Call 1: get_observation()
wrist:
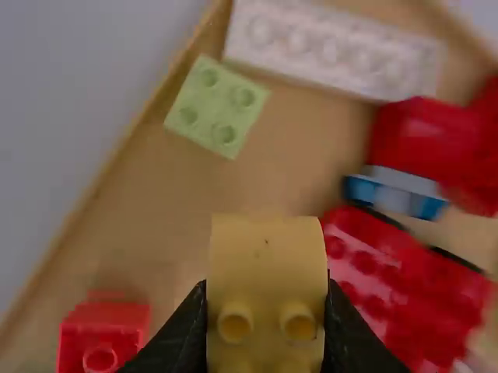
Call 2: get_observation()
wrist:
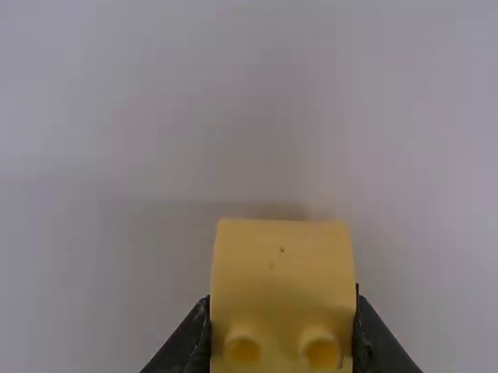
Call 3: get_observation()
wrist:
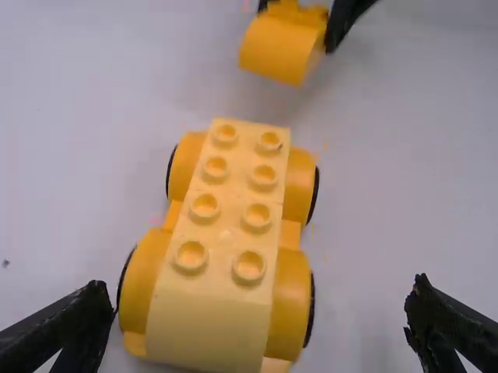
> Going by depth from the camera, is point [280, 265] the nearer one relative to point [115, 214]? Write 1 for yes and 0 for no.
1
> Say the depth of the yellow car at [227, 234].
Approx. 3.7 in.
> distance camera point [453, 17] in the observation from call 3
Approx. 11.8 in.
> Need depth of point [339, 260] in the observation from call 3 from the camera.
Approx. 5.3 in.
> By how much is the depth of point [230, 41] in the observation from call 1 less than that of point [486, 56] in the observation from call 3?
5.2 in.
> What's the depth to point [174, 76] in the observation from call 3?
Approx. 7.9 in.
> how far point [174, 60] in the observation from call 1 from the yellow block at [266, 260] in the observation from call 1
Approx. 3.8 in.
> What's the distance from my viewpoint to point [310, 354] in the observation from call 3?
Approx. 4.4 in.
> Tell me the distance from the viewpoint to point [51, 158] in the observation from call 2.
Approx. 4.4 in.
